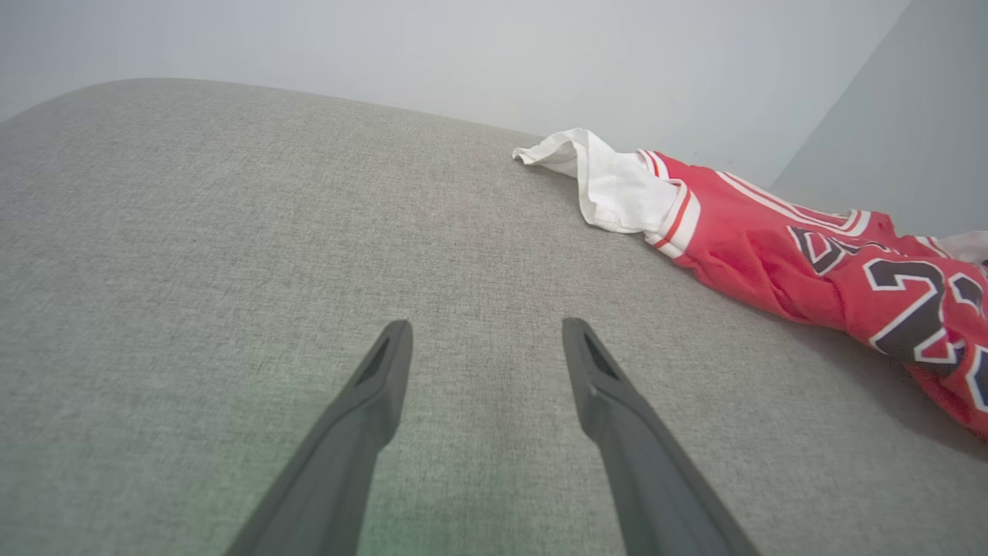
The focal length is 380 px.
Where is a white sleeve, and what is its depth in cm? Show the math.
Location: (626, 198)
Edge pixels: (551, 136), (658, 227)
Apparent span = √((658 − 551)² + (227 − 136)²) = 140 px
Physical span ≈ 9.4 cm
Distance from the camera = focal length × physical span / apparent span = 380 × 9.4 / 140 = 25.5 cm
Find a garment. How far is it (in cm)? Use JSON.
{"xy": [824, 269], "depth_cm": 20.1}
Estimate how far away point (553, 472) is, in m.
0.136
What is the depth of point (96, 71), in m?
0.424
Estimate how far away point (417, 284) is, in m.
0.182
